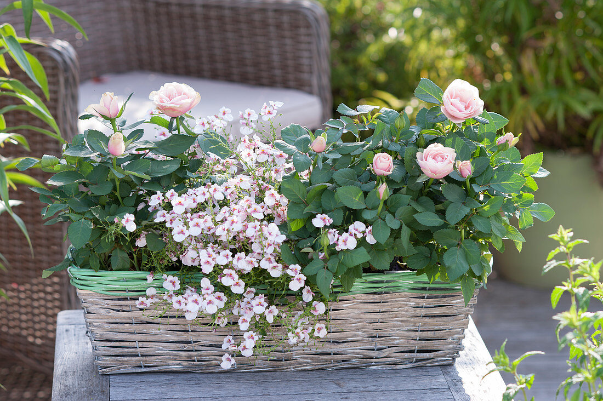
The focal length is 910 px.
How long do you think the potted plant located at (288, 231) is? Give it in cm. Just the number.

54.0

Please tell me how long the wicker basket located at (350, 340) is. Give it in cm. Just the number.

41.4

Pick the nearer of the potted plant located at (288, 231) and the white cushion located at (208, 103).

potted plant

I'm curious how long the pink-centered flower located at (175, 99) is. Give it in cm. Just the number.

5.5

